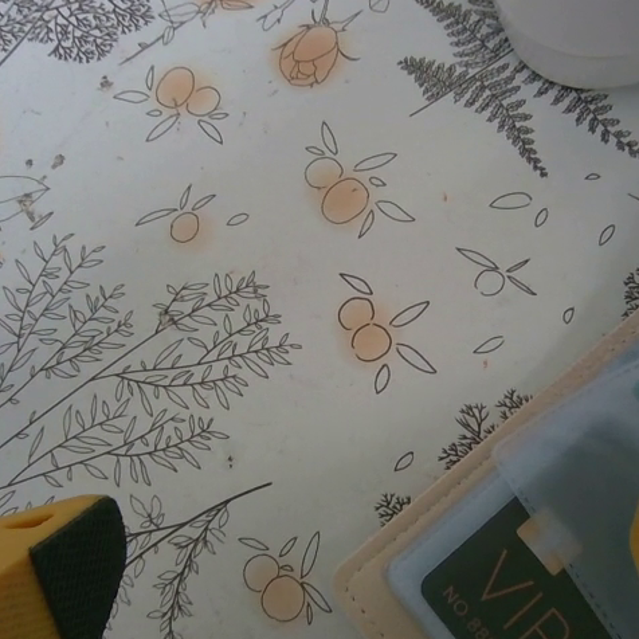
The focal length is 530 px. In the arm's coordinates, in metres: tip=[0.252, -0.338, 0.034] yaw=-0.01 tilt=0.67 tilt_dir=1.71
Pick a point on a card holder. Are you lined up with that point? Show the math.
Card holder: pixel (585, 463)
Where the gripper would land if lowered vertically: (390, 502)
Error right in the image ≈ 0.040 m
Error up in the image ≈ 0.008 m
Image right, in the arm's axes = (cos(yaw), sin(yaw)) = (cos(-0.01), sin(-0.01)) = (1.000, -0.010)
Image up, in the arm's axes = (-sin(yaw), cos(yaw)) = (0.010, 1.000)
Move = error right · image right + error up · image up = 0.040 · (1.000, -0.010) + 0.008 · (0.010, 1.000) = (0.040, 0.008) m
Goal = tip + move = (0.252, -0.338) + (0.040, 0.008) = (0.292, -0.330) m
Length of the move = √(0.040² + 0.008²) = 0.041 m
Lined up (within 0.02 m)? 0.041 ≥ 0.02, so no
